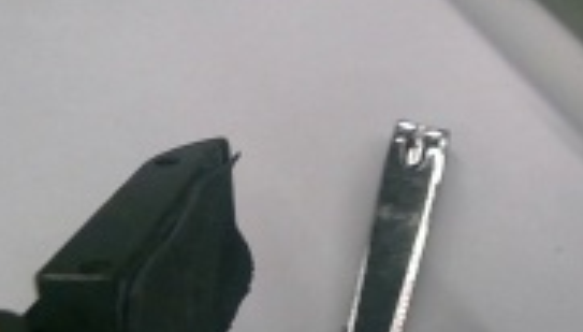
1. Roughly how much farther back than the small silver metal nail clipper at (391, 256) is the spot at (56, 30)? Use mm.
around 44 mm
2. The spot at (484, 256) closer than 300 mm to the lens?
yep
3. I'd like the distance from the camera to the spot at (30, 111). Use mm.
around 165 mm
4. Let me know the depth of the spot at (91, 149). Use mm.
around 158 mm
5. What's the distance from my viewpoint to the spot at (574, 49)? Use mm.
around 171 mm
